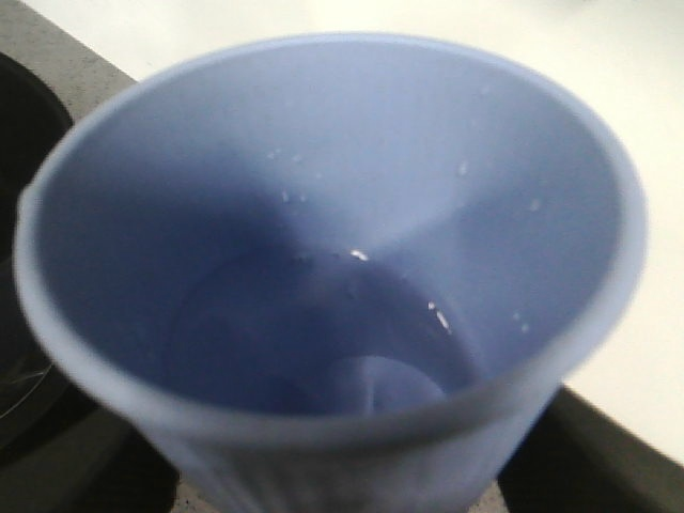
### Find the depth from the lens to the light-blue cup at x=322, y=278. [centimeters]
Roughly 13.0 centimeters.

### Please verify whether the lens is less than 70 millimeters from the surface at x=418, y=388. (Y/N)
N

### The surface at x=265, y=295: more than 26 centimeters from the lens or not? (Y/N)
N

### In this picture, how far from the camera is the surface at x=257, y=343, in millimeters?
Roughly 130 millimeters.

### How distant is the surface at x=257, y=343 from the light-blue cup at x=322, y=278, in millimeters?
Close to 23 millimeters.

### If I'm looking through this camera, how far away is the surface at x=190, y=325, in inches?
Roughly 4.4 inches from the viewpoint.

